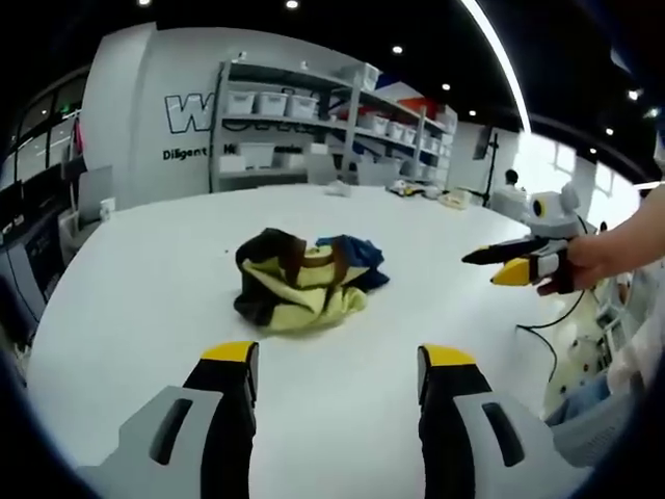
farther from camera: the spot at (x=300, y=272) or the spot at (x=352, y=366)? Answer: the spot at (x=300, y=272)
farther from camera: the spot at (x=203, y=200) or the spot at (x=154, y=197)? Answer: the spot at (x=154, y=197)
farther from camera: the spot at (x=481, y=357) or the spot at (x=425, y=291)? Answer: the spot at (x=425, y=291)
Range to the spot at (x=251, y=246)? Answer: roughly 11 in
What is the Euclidean distance between the spot at (x=352, y=366) and the spot at (x=425, y=291)? Answer: roughly 9 in
